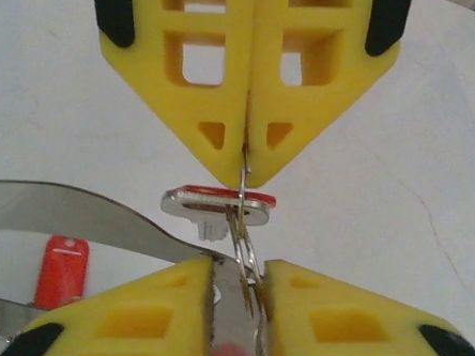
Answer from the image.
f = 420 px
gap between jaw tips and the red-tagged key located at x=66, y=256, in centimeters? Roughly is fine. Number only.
15

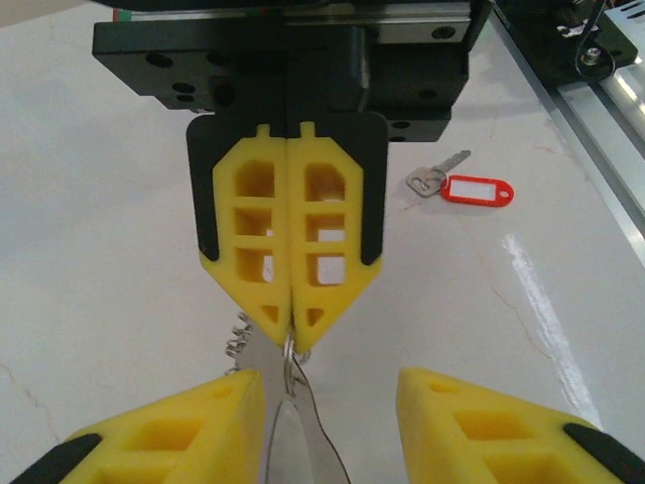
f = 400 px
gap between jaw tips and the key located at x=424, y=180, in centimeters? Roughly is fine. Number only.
22

